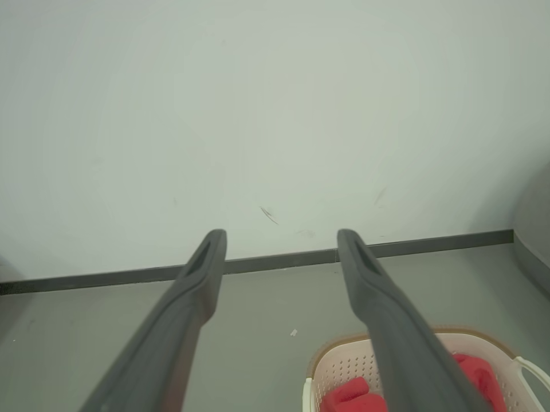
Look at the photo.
1. what is distance of point x=177, y=120 to the camera
A) 167.6 cm
B) 94.0 cm
C) 298.9 cm
D) 52.7 cm
D
2. Please report the distance between the lens and point x=86, y=273.
A) 134.0 cm
B) 76.1 cm
C) 235.9 cm
D) 415.3 cm
B
3. Check whether the distance from the camera to point x=231, y=75 exceeds 30 cm.
A) No
B) Yes
B
4. Is point x=294, y=316 in excess of 30 cm from the lens?
A) No
B) Yes
B
5. Checking: how far is point x=24, y=318 from my camera right now?
A) 65.8 cm
B) 126.0 cm
A
6. distance camera point x=202, y=59
A) 5.8 cm
B) 11.7 cm
C) 46.7 cm
D) 23.4 cm
C
